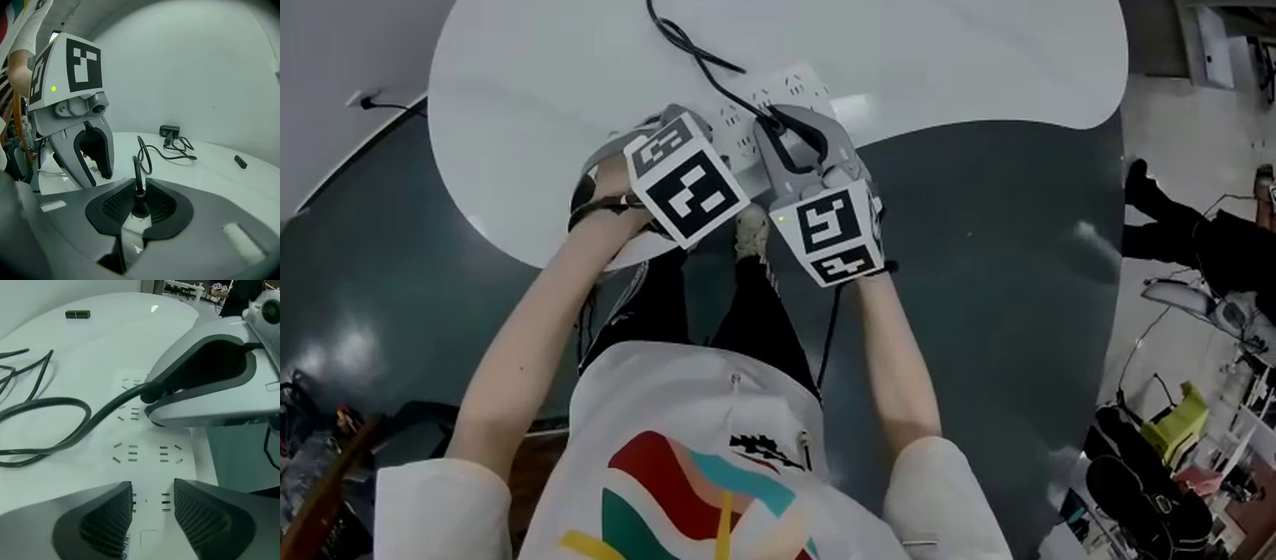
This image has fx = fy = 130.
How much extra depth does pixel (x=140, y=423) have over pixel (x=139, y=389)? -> 40 millimetres
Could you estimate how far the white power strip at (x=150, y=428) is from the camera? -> 150 millimetres
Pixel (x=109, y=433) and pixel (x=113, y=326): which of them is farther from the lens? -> pixel (x=113, y=326)
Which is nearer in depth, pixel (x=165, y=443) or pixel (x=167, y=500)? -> pixel (x=167, y=500)
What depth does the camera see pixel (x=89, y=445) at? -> 150 millimetres
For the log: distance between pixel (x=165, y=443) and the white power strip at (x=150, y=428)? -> 23 millimetres
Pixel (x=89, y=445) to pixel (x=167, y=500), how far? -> 101 millimetres
